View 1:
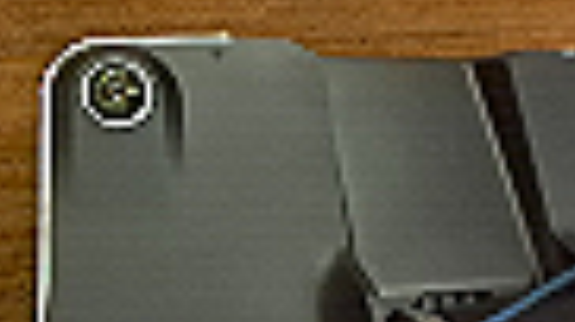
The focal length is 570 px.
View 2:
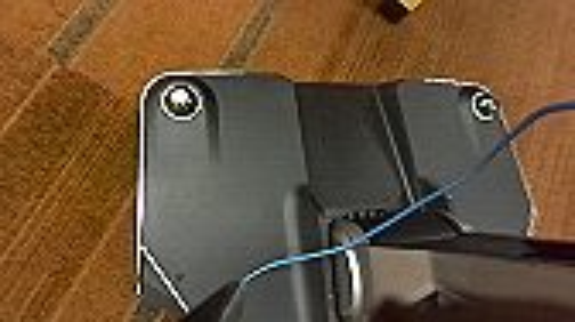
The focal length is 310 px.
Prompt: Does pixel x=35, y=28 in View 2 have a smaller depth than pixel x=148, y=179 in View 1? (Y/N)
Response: N

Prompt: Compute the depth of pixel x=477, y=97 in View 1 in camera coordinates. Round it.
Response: around 23 inches

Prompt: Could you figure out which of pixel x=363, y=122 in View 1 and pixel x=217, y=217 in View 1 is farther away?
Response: pixel x=363, y=122 in View 1

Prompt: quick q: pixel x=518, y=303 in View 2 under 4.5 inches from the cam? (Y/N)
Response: N

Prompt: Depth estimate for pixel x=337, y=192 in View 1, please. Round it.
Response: around 18 inches

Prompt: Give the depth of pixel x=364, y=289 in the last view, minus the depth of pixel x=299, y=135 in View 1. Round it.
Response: -5 inches

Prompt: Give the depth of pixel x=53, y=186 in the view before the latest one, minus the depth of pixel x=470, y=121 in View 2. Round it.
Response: -6 inches

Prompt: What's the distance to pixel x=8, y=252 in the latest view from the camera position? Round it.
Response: around 23 inches

